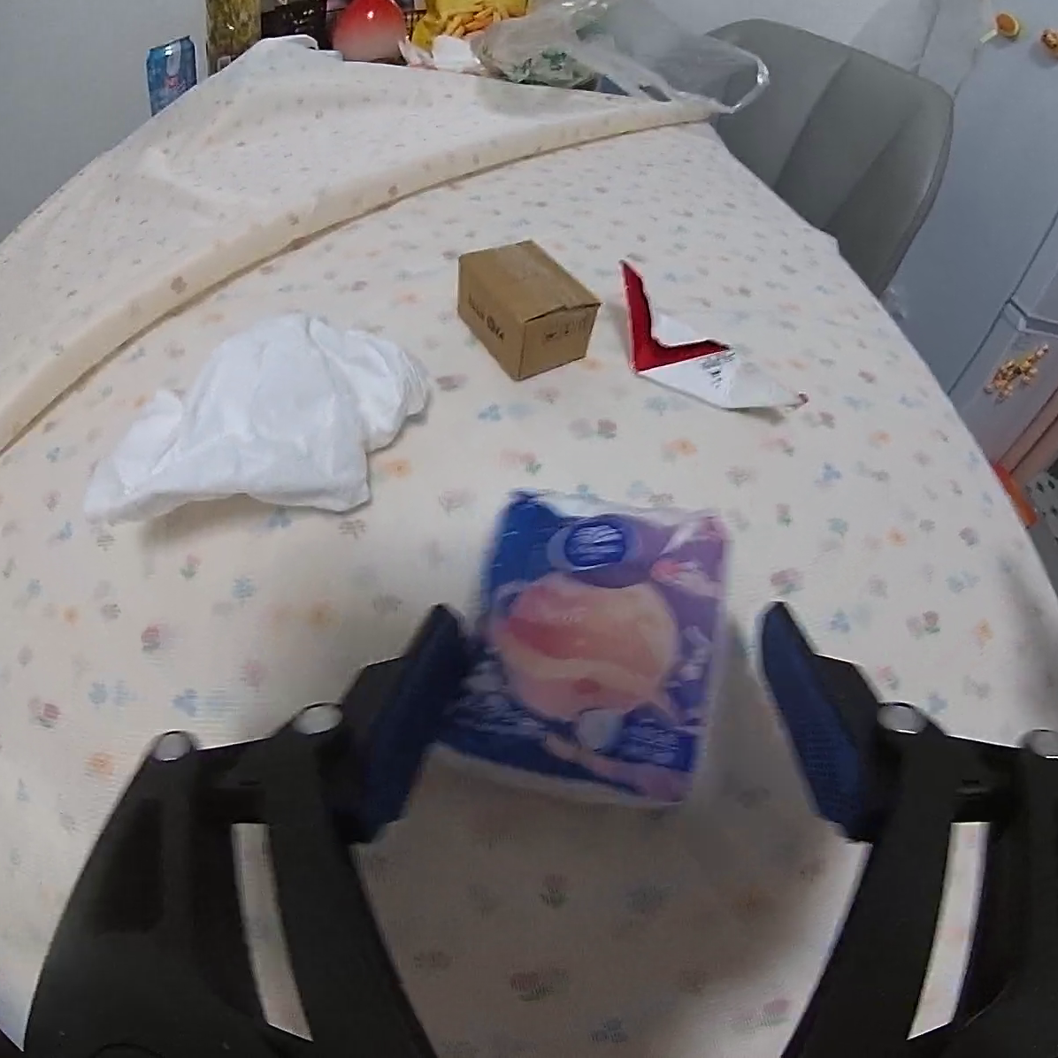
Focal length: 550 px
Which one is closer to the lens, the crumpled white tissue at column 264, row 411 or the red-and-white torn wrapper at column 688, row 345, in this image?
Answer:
The crumpled white tissue.
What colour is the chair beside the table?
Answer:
Grey
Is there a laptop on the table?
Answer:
No, there is no laptop on the table.
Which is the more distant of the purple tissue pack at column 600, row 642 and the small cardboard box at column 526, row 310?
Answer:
The small cardboard box.
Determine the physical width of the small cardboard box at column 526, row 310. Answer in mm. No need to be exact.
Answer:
Approximately 40 millimetres.
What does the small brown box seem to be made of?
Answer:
It seems to be made of cardboard.
